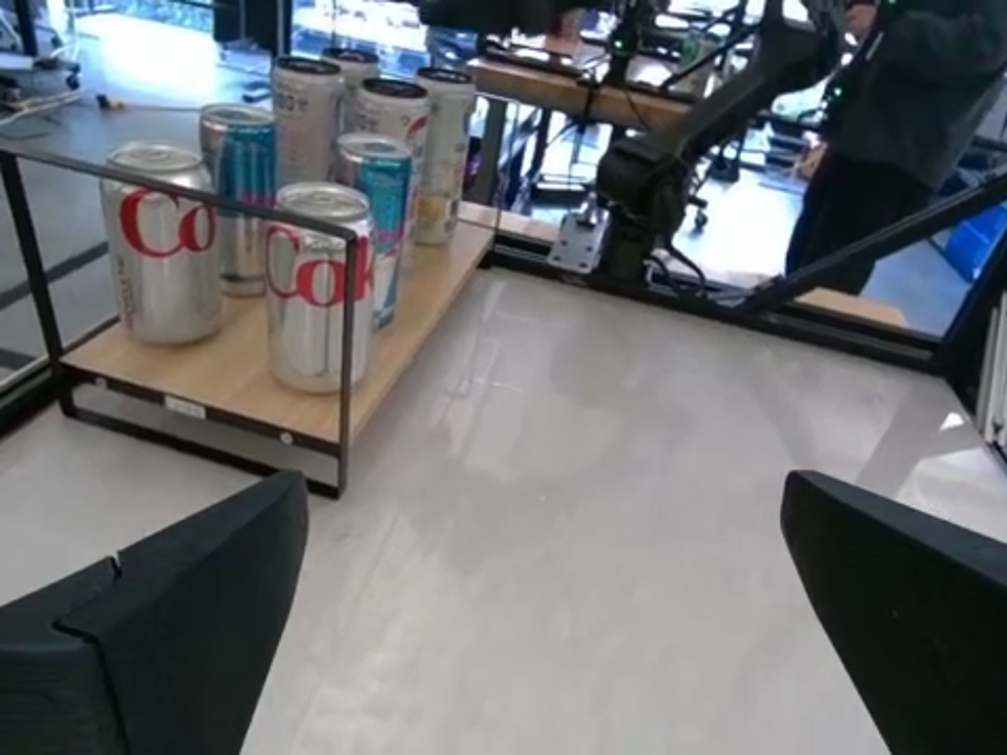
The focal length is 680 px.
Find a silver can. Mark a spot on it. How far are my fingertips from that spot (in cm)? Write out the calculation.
Where the fingertips would meet: pixel (547, 503), depth ≈ 11.0 cm
Silver can: pixel (452, 95), depth ≈ 58.6 cm
Forward = object depth − fingertip depth = 58.6 − 11.0 = 47.6 cm
Right of the fingertips ≈ -3.8 cm
Down from the fingertips ≈ -26.9 cm
Distance = √(forward² + right² + down²) = √(47.6² + (-3.8)² + (-26.9)²) = 54.8 cm
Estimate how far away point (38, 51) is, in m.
3.419
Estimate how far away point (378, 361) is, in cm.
48.8
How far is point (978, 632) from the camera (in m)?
0.070
